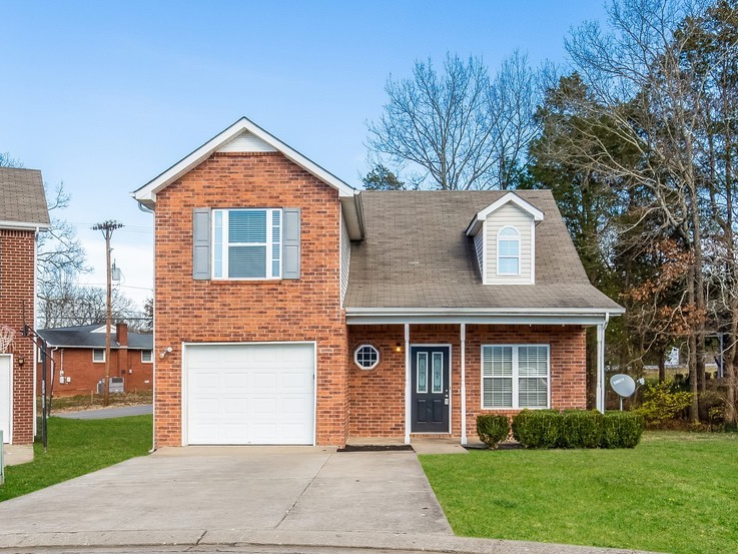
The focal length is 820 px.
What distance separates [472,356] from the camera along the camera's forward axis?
18.0m

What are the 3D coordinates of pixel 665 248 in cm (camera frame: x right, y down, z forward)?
(937, -89, 2592)

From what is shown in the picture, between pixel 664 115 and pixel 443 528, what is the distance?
20.1m

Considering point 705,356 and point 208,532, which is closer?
point 208,532

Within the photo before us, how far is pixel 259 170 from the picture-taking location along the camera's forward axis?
16.2 metres

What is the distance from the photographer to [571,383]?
17.9 m

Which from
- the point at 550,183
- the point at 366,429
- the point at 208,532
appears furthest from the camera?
the point at 550,183

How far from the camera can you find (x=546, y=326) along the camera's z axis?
1804 centimetres

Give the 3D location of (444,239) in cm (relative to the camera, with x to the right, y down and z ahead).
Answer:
(182, -90, 1993)

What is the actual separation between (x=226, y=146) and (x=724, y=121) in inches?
654

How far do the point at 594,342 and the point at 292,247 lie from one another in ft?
55.9

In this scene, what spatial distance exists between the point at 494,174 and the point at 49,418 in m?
19.8

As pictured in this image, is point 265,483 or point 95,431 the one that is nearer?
point 265,483

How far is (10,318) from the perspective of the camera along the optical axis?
18.0 metres

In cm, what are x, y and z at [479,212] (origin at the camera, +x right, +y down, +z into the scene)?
(245, -143, 1827)

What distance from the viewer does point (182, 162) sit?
16.0 metres

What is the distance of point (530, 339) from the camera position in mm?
17961

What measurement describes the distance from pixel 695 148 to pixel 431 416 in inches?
537

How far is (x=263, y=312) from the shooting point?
16.1 metres

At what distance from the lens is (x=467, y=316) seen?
16550mm

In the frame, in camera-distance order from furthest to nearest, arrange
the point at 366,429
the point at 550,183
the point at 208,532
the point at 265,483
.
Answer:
the point at 550,183 > the point at 366,429 > the point at 265,483 > the point at 208,532

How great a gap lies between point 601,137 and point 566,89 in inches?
90.0

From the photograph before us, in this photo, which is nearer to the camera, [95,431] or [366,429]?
[366,429]
